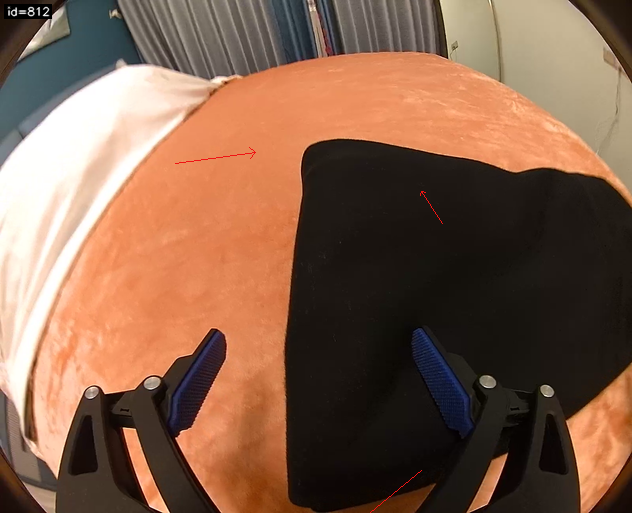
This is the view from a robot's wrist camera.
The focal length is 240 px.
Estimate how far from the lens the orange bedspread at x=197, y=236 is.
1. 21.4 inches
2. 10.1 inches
2.
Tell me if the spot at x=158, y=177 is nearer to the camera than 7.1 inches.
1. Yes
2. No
2.
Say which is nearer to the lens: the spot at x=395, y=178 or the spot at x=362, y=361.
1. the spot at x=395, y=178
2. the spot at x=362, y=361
2.
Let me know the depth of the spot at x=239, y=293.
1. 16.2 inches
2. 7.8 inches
2.
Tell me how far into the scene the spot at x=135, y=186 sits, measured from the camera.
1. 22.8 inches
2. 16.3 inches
2.
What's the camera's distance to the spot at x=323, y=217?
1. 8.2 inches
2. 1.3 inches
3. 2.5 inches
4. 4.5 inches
1.
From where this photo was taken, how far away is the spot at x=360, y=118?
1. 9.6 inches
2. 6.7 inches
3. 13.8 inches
3.
